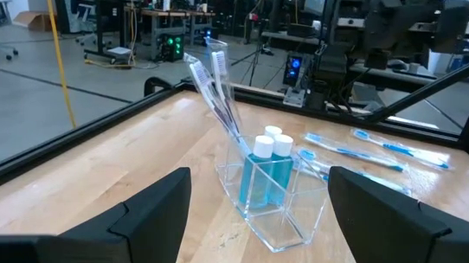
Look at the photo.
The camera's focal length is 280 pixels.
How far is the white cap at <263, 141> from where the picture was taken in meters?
0.337 metres
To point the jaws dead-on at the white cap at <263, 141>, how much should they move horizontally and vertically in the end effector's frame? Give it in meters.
0.026 metres to the right, then 0.075 metres down
